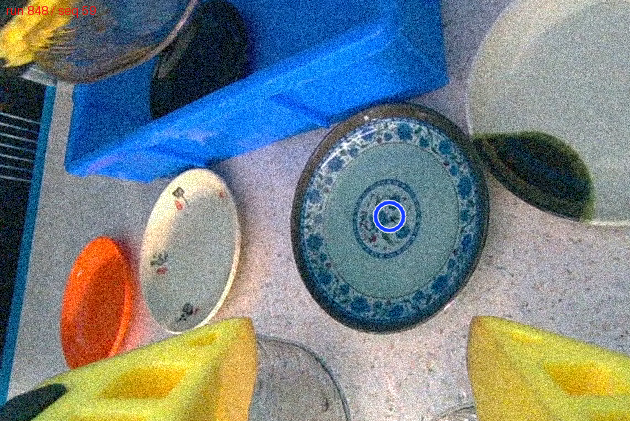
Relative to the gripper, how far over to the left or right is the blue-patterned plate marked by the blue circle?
right: 2.1 cm
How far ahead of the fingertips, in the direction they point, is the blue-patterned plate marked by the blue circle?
18.4 cm
